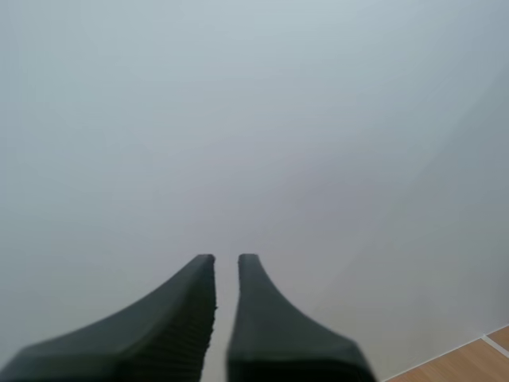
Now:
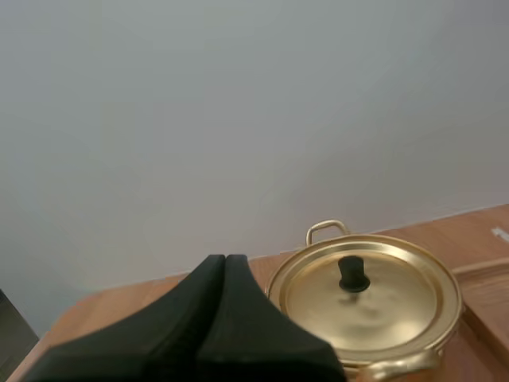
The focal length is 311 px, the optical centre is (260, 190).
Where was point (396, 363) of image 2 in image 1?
out of view
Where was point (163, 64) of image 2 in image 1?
[124, 301]
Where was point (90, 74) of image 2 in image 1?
[43, 321]
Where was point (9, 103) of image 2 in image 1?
out of view
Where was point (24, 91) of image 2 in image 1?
out of view
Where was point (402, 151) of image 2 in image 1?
[350, 334]
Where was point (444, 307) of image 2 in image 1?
out of view
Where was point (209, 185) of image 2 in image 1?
out of view
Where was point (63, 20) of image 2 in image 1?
[14, 279]
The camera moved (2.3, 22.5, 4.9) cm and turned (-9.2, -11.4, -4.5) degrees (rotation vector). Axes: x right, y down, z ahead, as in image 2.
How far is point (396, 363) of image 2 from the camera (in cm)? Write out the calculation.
In image 1: out of view, so can't triangulate
Estimated depth ≈ 18.9 cm
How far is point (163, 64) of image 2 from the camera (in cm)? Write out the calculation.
In image 1: (124, 301)
Lens distortion: small
With the camera's turn undone = (124, 301) rotated by (9.2, 11.4, 4.5) degrees = (191, 235)
Disparity in y = 235 − 64 = 171 px
Pixels from centre = 235 − 190 = 45 px
Depth = (focal length × move down − pixels from centre × move ahead) ÷ disparity = (311 × 22.5 − 45 × 4.9) ÷ 171 = (6997.5 − 220.5) ÷ 171 = 6777 ÷ 171 = 39.6 cm
